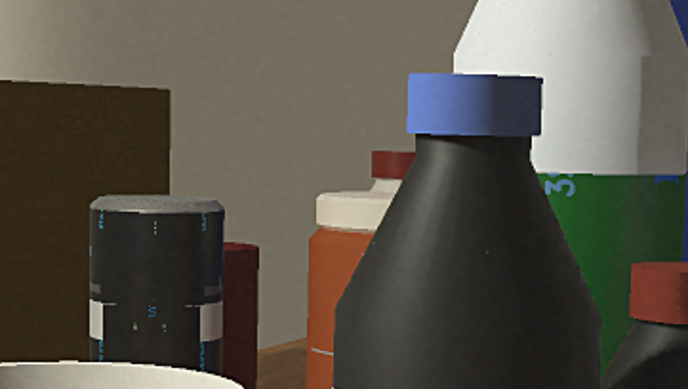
The depth offset of the can @ (x=157, y=281) relative to the spot at pixel (x=61, y=376) is thirty-four centimetres.
The depth offset of the spot at pixel (x=658, y=218) relative to the spot at pixel (x=378, y=241) is thirteen centimetres.
Seen from the camera, the spot at pixel (x=469, y=233) lies at a depth of thirty-three centimetres.
